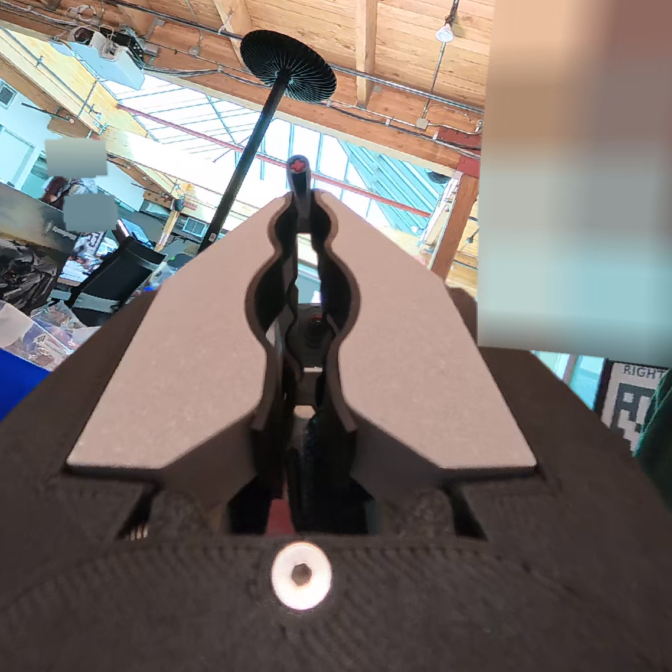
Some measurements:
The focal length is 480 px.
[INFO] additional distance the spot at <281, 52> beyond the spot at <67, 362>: 1.504 m
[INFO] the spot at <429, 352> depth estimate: 0.084 m
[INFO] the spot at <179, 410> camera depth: 0.073 m
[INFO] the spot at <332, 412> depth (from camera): 0.078 m
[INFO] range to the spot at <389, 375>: 0.079 m
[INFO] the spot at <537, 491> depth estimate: 0.067 m
